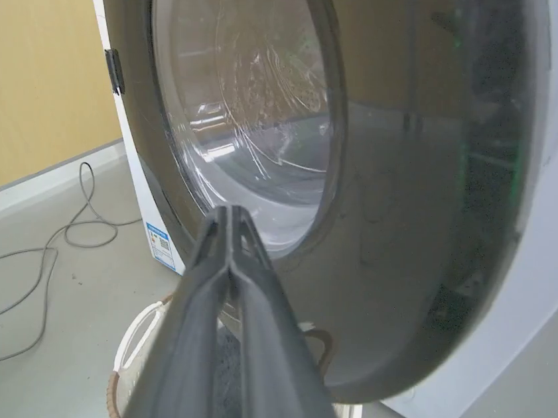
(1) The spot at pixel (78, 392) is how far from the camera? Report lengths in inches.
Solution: 20.1in
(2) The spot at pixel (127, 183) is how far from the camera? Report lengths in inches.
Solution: 40.9in
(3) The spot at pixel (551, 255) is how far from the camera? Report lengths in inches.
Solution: 11.7in
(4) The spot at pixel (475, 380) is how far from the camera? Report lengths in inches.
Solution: 16.2in
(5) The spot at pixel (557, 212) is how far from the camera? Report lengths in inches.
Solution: 10.9in
